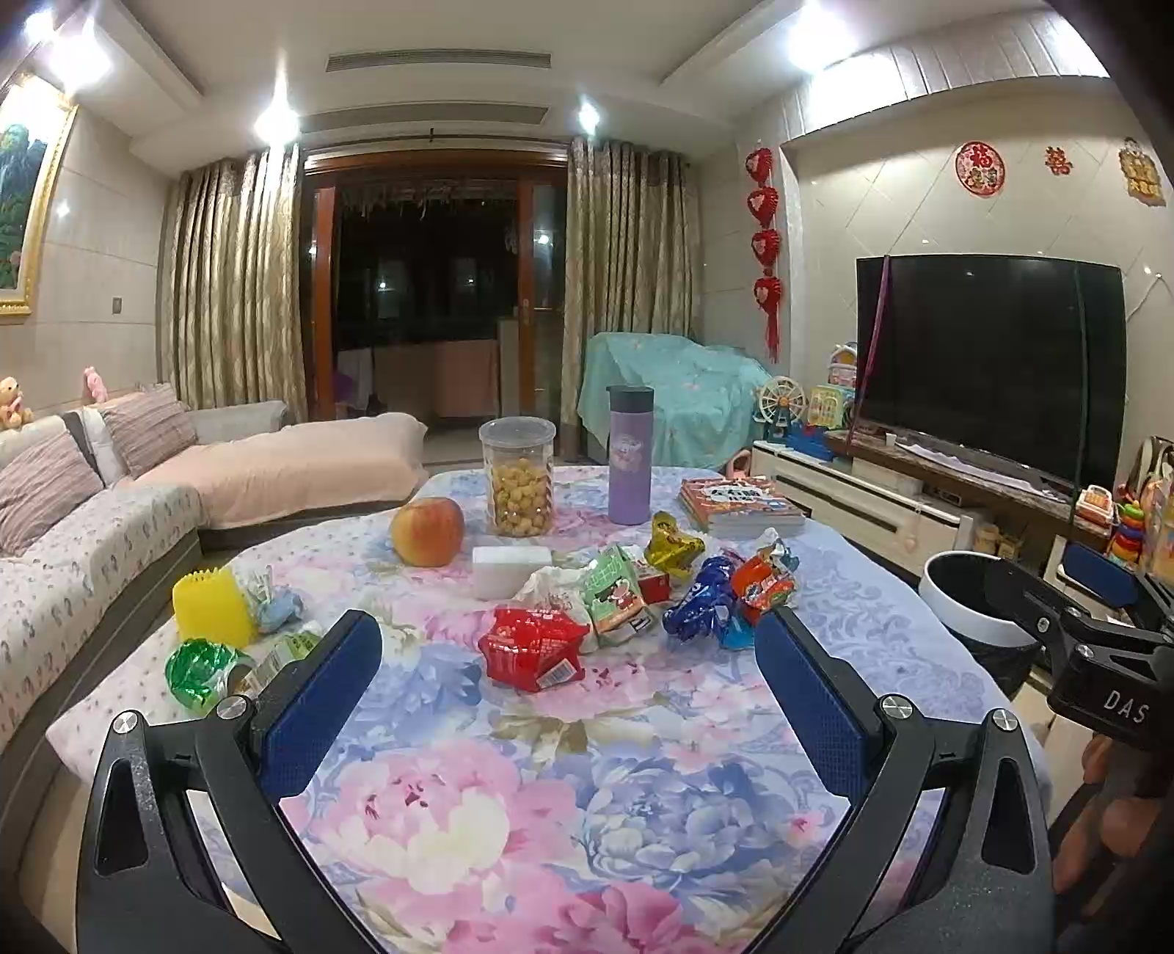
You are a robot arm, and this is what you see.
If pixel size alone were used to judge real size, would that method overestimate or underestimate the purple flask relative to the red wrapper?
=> underestimate
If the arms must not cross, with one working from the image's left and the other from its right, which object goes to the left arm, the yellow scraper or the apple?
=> the yellow scraper
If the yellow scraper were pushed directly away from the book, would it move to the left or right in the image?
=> left
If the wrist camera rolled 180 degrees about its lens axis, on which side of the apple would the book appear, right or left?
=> left
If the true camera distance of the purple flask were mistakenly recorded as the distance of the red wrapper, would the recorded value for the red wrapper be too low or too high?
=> too high
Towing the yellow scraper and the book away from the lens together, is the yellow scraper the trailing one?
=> yes
